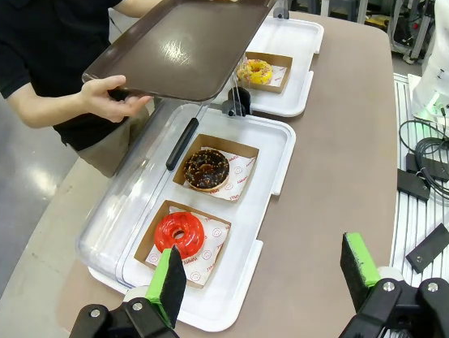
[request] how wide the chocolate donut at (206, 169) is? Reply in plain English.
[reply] Probably around 9.2 centimeters.
